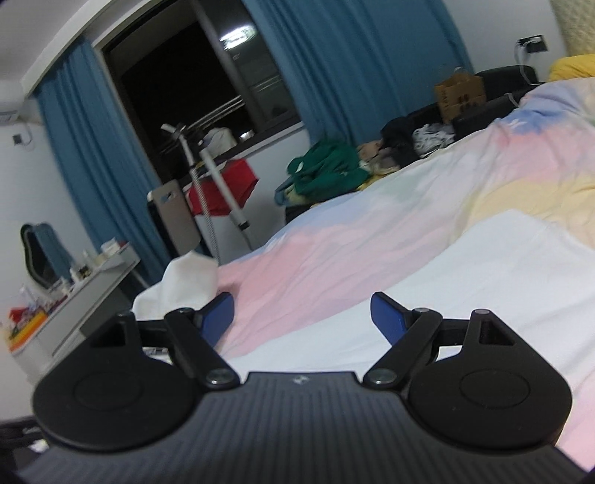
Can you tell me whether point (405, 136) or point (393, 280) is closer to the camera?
Point (393, 280)

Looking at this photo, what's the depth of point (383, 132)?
Approx. 1.47 m

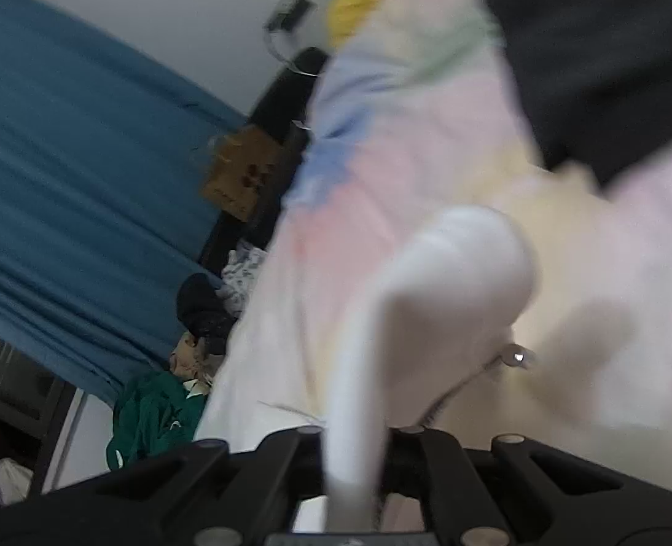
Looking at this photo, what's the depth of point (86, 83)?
Approx. 1.69 m

